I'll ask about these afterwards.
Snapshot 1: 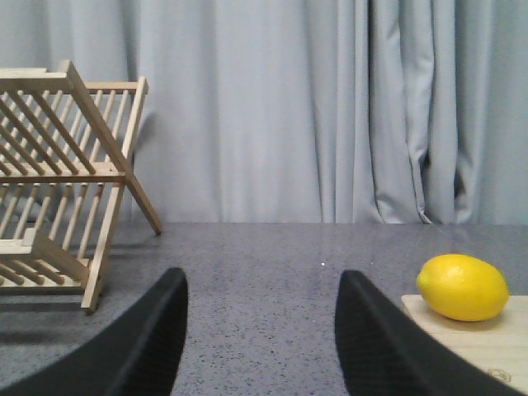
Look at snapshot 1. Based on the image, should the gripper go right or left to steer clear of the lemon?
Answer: Left
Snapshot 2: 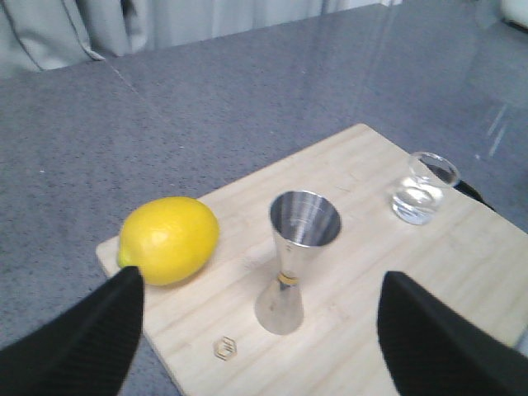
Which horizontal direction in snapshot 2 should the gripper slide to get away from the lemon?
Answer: Right
